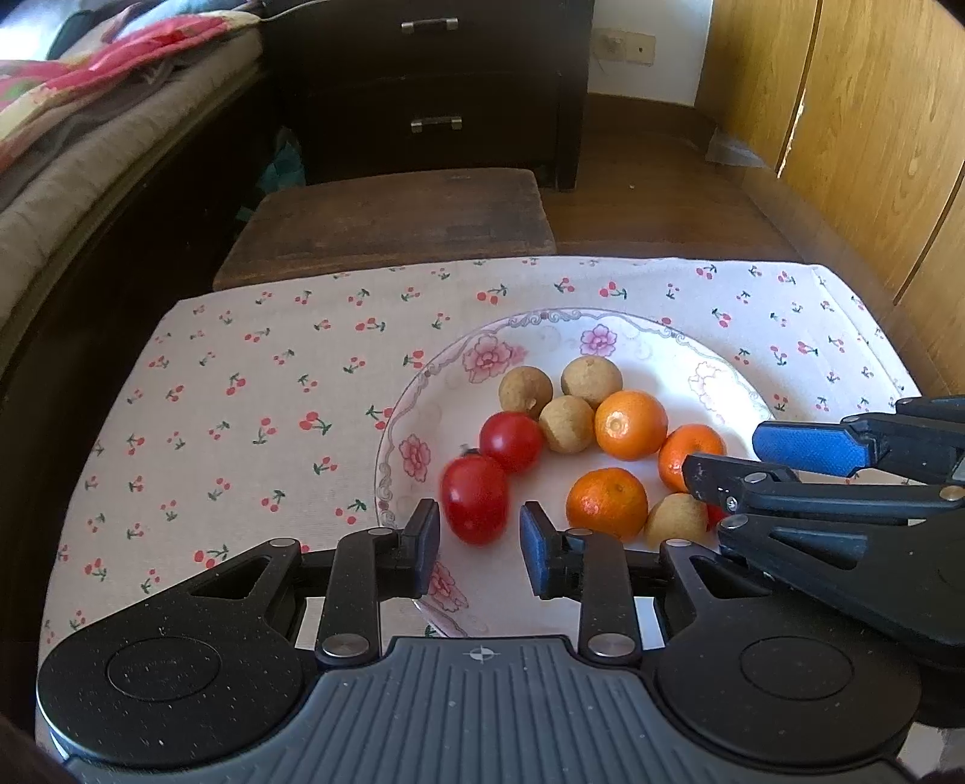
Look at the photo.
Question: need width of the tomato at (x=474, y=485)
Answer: 27 mm wide.

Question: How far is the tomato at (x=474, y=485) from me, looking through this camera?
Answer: Maybe 175 mm.

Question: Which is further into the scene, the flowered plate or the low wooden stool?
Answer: The low wooden stool.

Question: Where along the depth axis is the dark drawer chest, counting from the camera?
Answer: It's roughly 624 mm from the lens.

